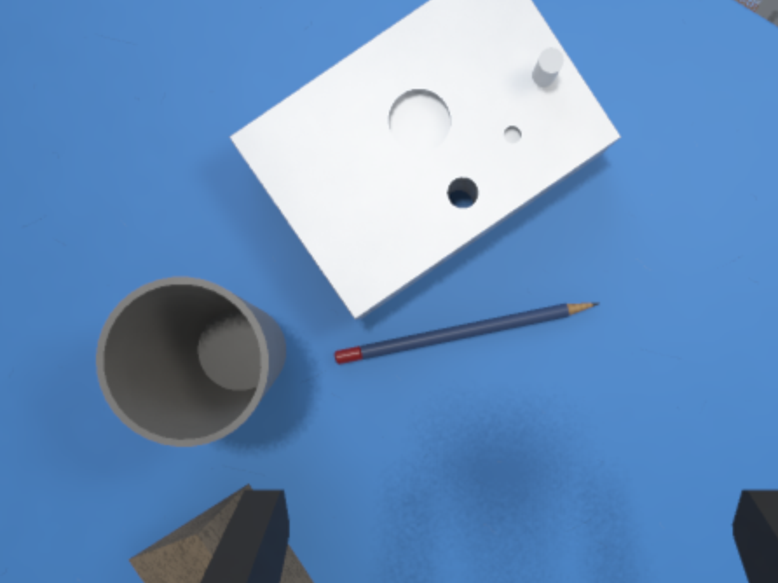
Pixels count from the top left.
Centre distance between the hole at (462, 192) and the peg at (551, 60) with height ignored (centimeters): 6.9
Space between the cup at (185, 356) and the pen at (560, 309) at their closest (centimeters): 2.6
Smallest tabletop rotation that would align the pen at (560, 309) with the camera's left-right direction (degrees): 12
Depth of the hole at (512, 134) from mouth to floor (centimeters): 0.6
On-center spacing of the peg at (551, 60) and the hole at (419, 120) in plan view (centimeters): 6.4
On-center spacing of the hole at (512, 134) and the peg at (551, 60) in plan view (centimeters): 3.2
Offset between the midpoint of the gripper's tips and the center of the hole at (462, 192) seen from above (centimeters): 9.7
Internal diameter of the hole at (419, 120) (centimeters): 3.1
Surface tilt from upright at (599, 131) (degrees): 90
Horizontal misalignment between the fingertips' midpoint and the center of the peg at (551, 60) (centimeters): 15.9
